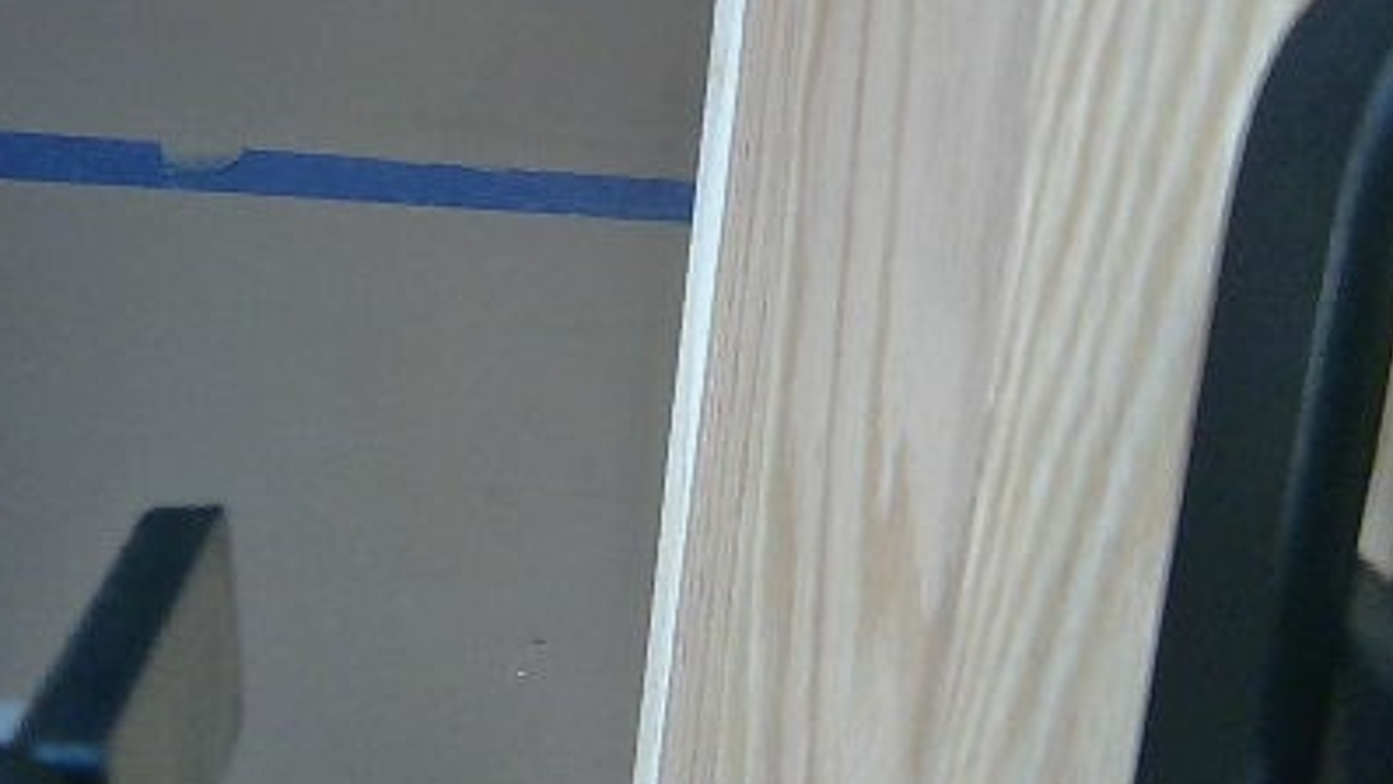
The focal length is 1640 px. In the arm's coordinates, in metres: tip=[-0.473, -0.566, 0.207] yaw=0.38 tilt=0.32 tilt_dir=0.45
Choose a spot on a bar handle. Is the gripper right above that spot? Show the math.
Bar handle: pixel (1251, 509)
Going straight down, the gripper lands at: (378, 180)
Gap right in the picture ≈ 0.027 m
Gap up in the picture ≈ 0.016 m (measured in the arm's xy plane; from this camera angle, the point appears below the landing spot)
Picture right, in the arm's axes = (cos(yaw), sin(yaw)) = (cos(0.38), sin(0.38)) = (0.929, 0.371)
Picture up, in the arm's axes = (-sin(yaw), cos(yaw)) = (-0.371, 0.929)
Move = gap right × picture right + gap up × picture up = 0.027 × (0.929, 0.371) + 0.016 × (-0.371, 0.929) = (0.019, 0.025) m
Target = tip + move = (-0.473, -0.566) + (0.019, 0.025) = (-0.454, -0.541) m
Length of the move = √(0.019² + 0.025²) = 0.031 m
Lined up (within 0.02 m)? 0.031 ≥ 0.02, so no
